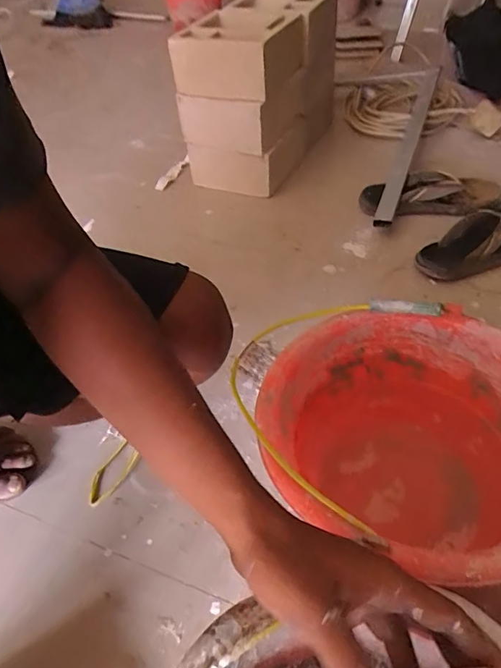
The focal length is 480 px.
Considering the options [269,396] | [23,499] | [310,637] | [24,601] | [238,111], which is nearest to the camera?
[310,637]

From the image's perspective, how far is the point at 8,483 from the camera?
60.7cm

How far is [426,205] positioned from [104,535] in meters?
0.85

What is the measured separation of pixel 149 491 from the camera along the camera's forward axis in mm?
610

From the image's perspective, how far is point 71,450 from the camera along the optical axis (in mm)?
664

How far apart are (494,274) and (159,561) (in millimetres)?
709

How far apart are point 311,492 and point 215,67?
885 millimetres

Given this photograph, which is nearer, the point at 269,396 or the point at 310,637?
the point at 310,637

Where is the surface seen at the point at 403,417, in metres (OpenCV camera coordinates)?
(0.191, 0.105, 0.594)

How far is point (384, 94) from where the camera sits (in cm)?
145.1

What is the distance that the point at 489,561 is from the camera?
1.139 ft

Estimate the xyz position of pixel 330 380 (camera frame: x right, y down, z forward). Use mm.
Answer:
(93, 54, 550)

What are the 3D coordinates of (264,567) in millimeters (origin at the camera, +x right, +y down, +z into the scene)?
(8, 130, 262)

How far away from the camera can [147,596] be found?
52.1cm

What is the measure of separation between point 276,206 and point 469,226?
42.5cm

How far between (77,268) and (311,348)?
273 millimetres

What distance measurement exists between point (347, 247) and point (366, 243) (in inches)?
1.51

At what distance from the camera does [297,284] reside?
2.945 feet

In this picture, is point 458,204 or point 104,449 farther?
point 458,204

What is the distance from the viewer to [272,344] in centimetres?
77.6

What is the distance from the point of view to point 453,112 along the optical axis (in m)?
1.21

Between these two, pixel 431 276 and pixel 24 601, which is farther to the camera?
pixel 431 276

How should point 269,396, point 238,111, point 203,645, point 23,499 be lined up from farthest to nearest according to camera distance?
point 238,111
point 23,499
point 269,396
point 203,645
